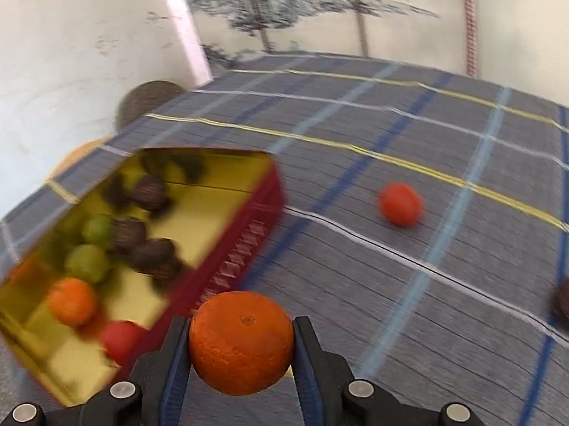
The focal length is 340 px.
Euclidean the red tomato at 119,336–the orange at 240,338: 13.1 cm
the red tomato at 119,336/the dark brown fruit at 128,230 closer to camera: the red tomato
the orange at 240,338 width across: 3.4 cm
